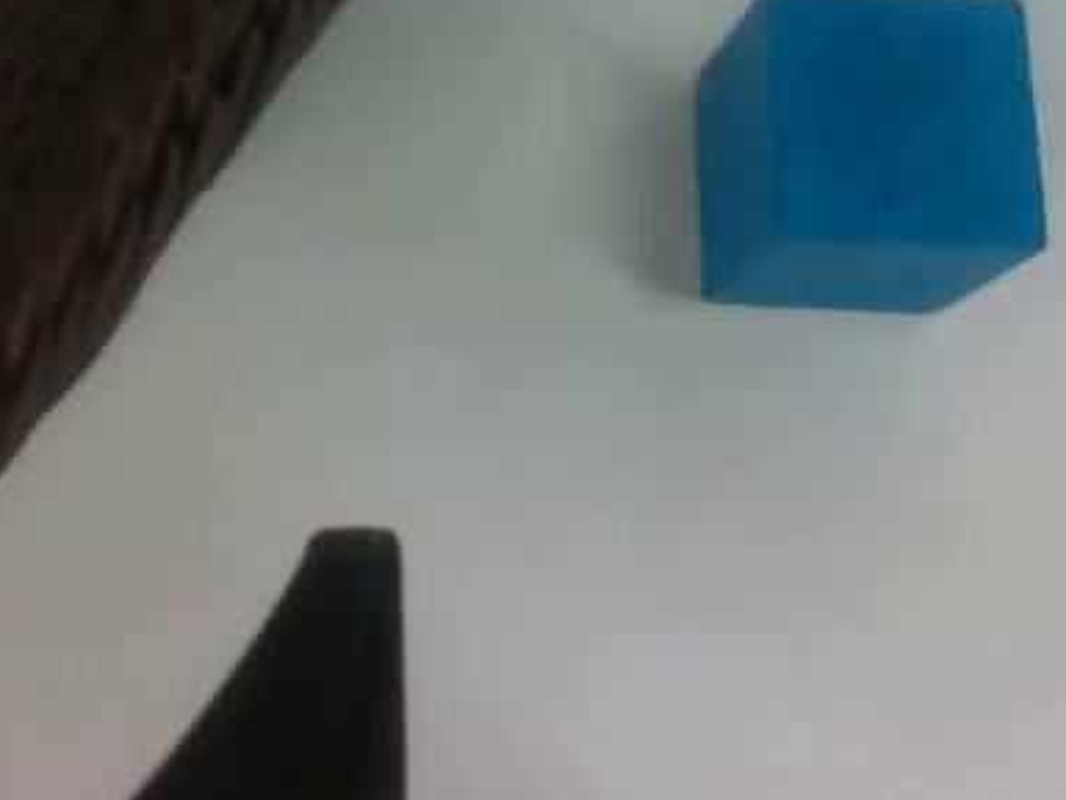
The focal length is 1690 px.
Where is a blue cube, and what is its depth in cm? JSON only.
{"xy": [873, 148], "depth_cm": 30.1}
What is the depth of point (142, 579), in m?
0.31
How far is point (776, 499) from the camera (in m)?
0.33
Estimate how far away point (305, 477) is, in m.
0.32
